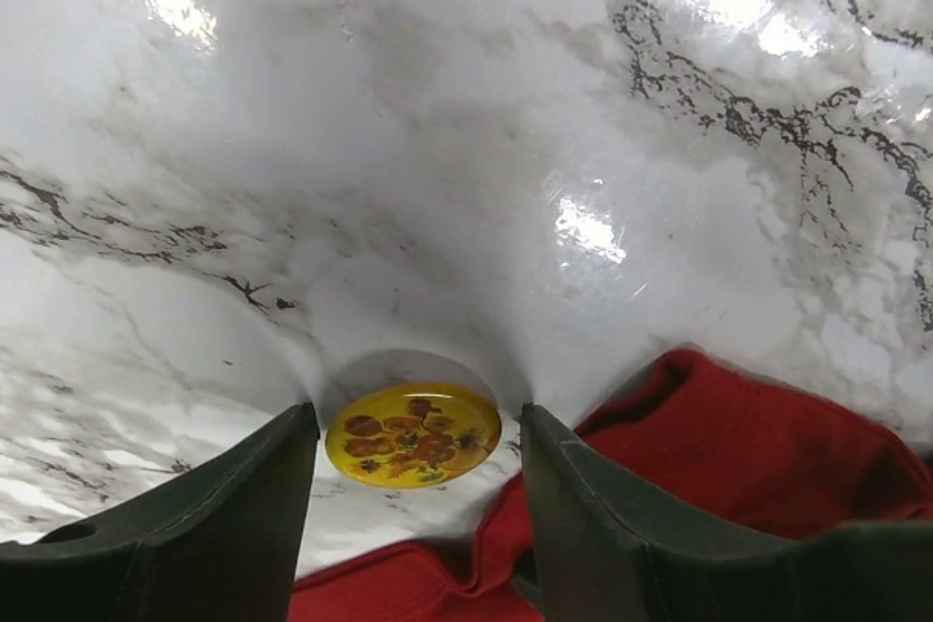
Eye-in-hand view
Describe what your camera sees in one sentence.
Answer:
Two dark gripper fingers are on either side of a shiny yellow oval piece with a sunflower design, on a glossy white marble-patterned surface with a red cloth nearby.
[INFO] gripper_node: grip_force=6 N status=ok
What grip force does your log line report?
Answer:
6 N
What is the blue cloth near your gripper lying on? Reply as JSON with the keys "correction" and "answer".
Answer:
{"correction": "The cloth is red, not blue.", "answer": "a white marble-patterned surface"}
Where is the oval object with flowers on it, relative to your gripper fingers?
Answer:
Between the two fingers.
